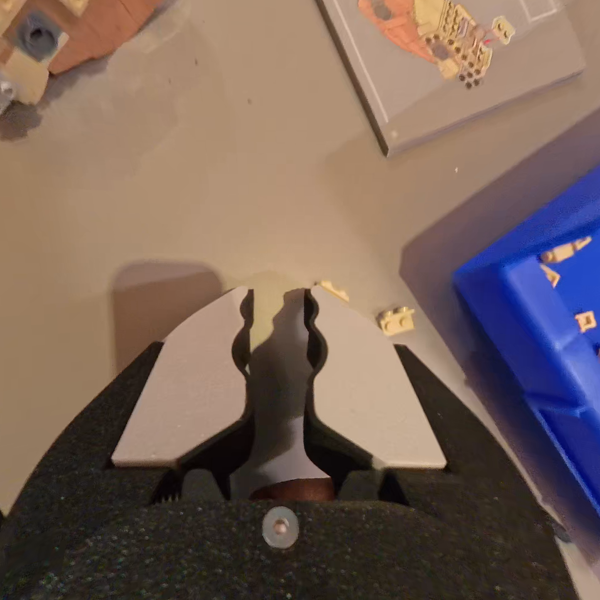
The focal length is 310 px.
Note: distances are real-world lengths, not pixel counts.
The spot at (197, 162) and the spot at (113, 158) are 37 millimetres apart.
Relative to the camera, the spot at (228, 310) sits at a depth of 107 millimetres.
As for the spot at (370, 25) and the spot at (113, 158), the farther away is the spot at (370, 25).
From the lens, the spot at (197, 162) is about 145 millimetres away.
